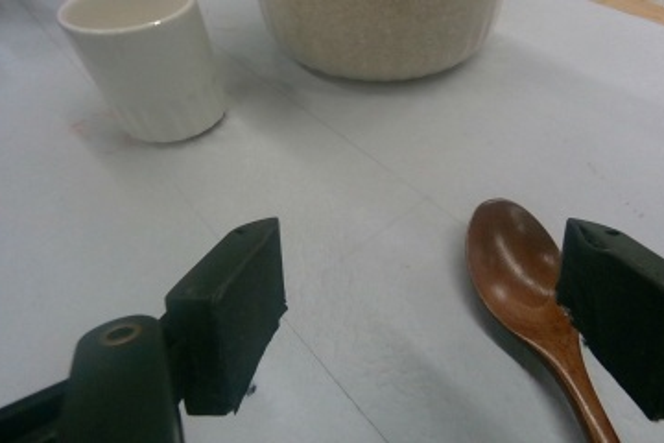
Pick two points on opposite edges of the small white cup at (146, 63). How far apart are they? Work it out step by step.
Real size ≈ 5.7 cm
Edges: (95, 78), (209, 46)
Apparent size = √((209 − 95)² + (78 − 46)²) = 118 px
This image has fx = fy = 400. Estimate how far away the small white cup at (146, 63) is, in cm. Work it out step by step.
Distance = focal length × real size ÷ apparent size = 400 × 5.7 ÷ 118 = 19.3 cm
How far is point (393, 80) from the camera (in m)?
0.26
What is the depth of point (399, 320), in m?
0.16
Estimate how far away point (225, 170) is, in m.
0.22
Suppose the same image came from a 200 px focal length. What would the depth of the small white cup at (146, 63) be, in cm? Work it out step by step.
Distance = focal length × real size ÷ apparent size = 200 × 5.7 ÷ 118 = 9.7 cm
